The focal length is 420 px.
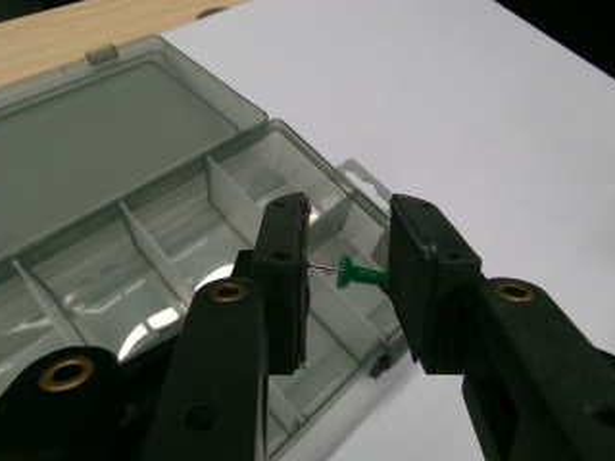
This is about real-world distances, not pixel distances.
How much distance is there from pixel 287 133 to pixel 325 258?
0.074m

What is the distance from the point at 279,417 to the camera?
0.624ft

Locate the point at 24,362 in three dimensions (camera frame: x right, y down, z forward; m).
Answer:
(-0.129, 0.060, 0.194)

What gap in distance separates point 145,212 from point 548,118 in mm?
320

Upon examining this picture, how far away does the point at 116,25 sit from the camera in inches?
13.61

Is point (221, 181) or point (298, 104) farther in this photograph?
point (298, 104)

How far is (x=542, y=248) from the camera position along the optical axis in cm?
26.7

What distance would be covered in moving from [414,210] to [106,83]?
265mm

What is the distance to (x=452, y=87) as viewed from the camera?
1.115ft

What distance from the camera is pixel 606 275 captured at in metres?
0.263

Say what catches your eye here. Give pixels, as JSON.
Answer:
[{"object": "green push pin", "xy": [360, 277]}, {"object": "open grey compartment box", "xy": [108, 193]}]

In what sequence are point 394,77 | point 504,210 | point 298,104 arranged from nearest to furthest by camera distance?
point 504,210
point 298,104
point 394,77

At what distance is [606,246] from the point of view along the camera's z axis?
0.275 meters

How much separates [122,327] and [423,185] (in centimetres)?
20.1

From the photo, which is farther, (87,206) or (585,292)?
(585,292)

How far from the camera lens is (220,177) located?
216 mm

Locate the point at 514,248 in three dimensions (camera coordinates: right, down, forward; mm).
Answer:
(133, 12, 264)

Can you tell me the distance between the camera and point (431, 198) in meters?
0.275
